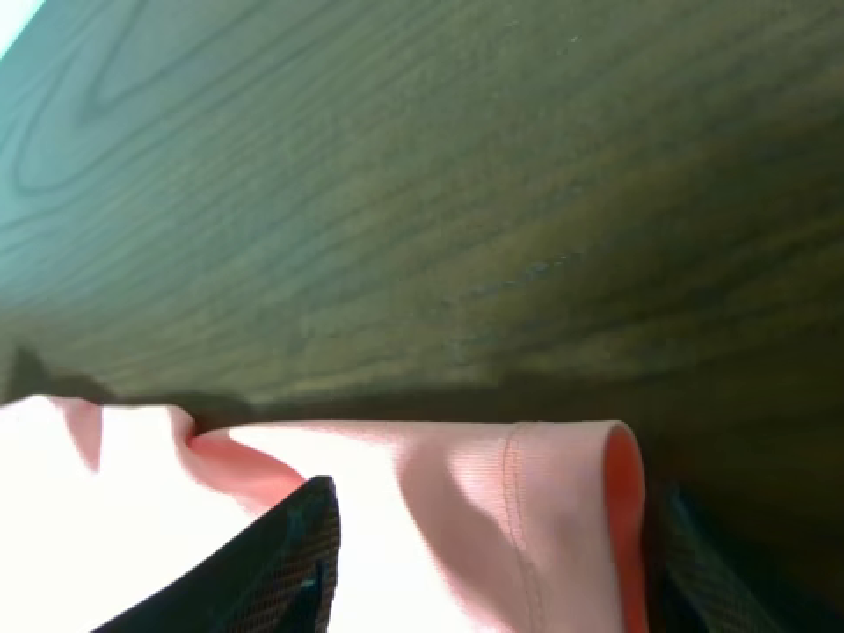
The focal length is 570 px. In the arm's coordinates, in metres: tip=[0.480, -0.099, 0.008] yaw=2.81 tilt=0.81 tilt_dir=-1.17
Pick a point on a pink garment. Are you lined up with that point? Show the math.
Pink garment: at (94, 498)
Where the gripper would land, going straight down: (492, 523)
Gap right in the picture: about -0.166 m
Gap up in the picture: about -0.015 m (as if seen from straight overhead; perspective puts the point's pixel above the landing spot)
Picture right, in the arm's axes = (cos(yaw), sin(yaw)) = (cos(2.81), sin(2.81)) = (-0.946, 0.326)
Picture up, in the arm's axes = (-sin(yaw), cos(yaw)) = (-0.326, -0.946)
Move = gap right * picture right + gap up * picture up = -0.166 * (-0.946, 0.326) + (-0.015) * (-0.326, -0.946) = (0.162, -0.040) m
Target = tip + move = (0.480, -0.099) + (0.162, -0.040) = (0.642, -0.139) m
Length of the move = sqrt(0.162^2 + (-0.040)^2) = 0.167 m
Lined up (within 0.02 m)? 0.167 >= 0.02, so no
